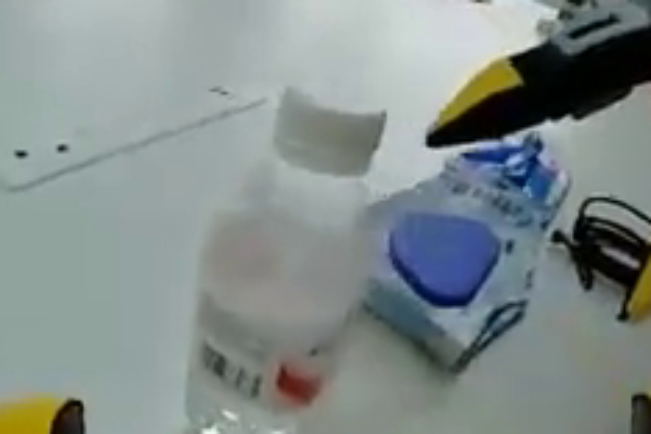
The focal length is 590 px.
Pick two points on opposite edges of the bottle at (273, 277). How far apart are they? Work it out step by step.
Physical span ≈ 5.5 cm
Endpoints: (200, 258), (359, 300)
Span in the image = √((359 - 200)² + (300 - 258)²) = 164 px
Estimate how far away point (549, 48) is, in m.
0.243
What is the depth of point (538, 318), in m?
0.387
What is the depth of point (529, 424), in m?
0.298
